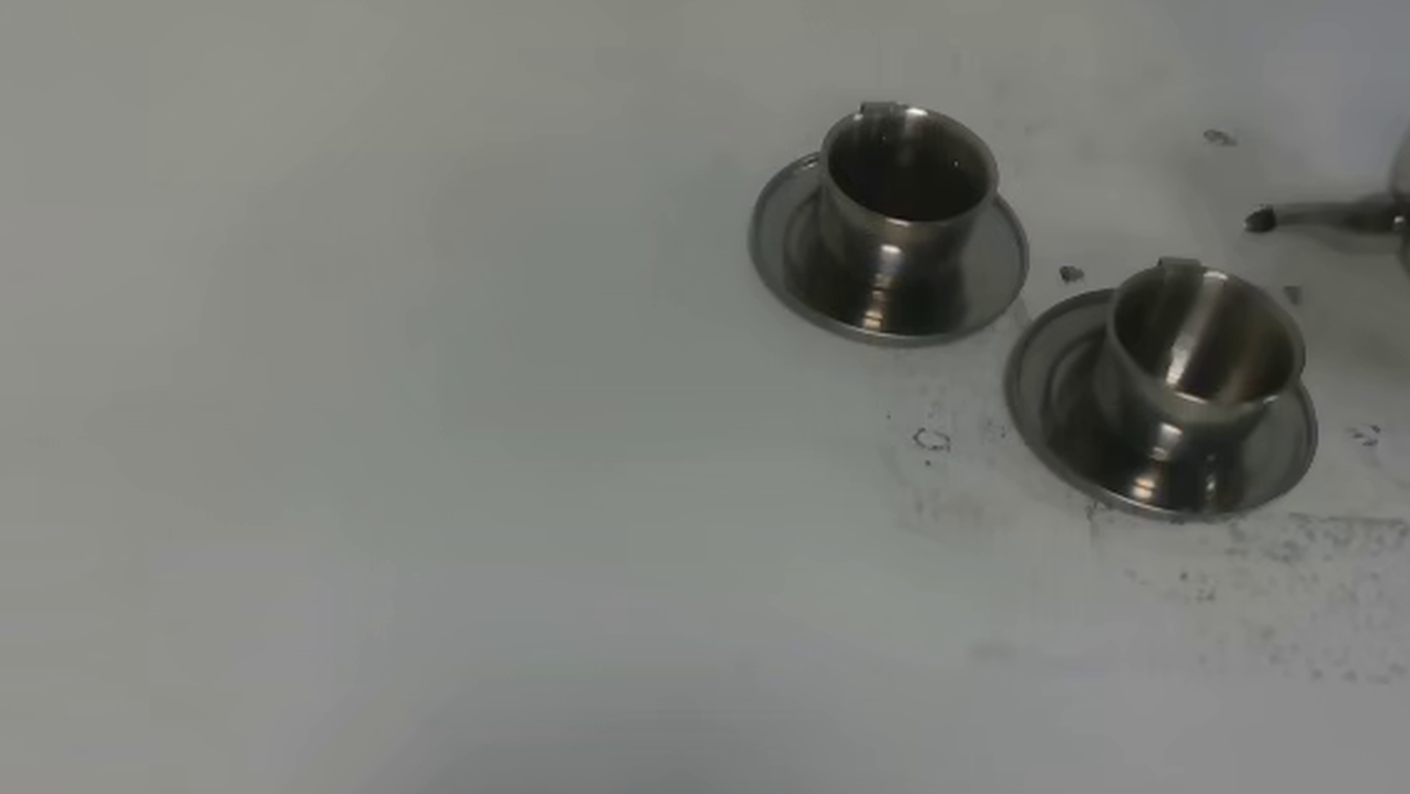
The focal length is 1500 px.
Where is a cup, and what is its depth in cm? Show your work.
Pixel: (1199, 354)
Endpoints: (1112, 431), (1257, 287)
Apparent size = √((1257 - 1112)² + (431 - 287)²) = 204 px
Actual size ≈ 6.1 cm
Depth = focal length × actual size / apparent size = 1500 × 6.1 / 204 = 44.9 cm
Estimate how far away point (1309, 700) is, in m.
0.419
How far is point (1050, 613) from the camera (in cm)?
43.2
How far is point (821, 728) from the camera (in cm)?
40.4
